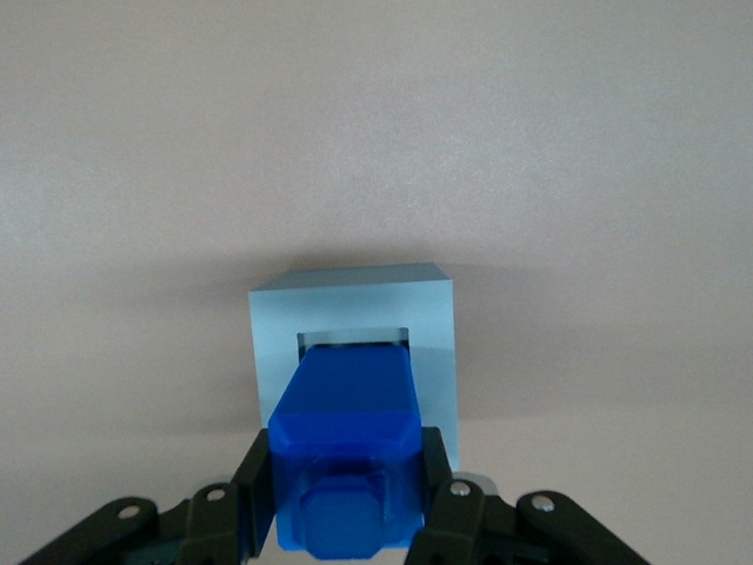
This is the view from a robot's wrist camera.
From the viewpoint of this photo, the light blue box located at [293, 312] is 20.0 cm away.
